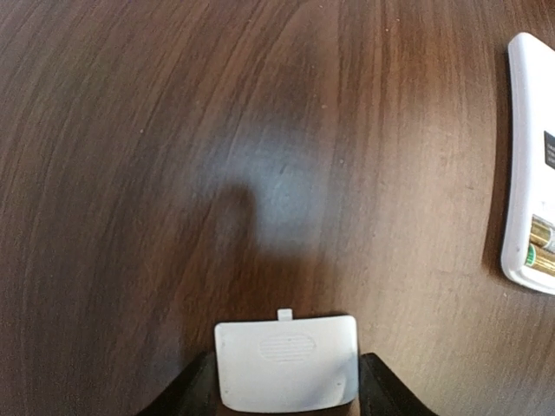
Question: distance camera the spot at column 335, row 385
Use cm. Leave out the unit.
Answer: 9.2

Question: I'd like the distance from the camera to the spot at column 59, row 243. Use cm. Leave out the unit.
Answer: 9.9

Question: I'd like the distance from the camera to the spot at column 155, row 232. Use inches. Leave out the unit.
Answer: 4.0

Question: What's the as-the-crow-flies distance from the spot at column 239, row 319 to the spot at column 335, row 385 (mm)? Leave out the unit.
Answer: 42

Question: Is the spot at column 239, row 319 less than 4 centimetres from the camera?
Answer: no

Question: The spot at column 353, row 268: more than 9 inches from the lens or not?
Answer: no

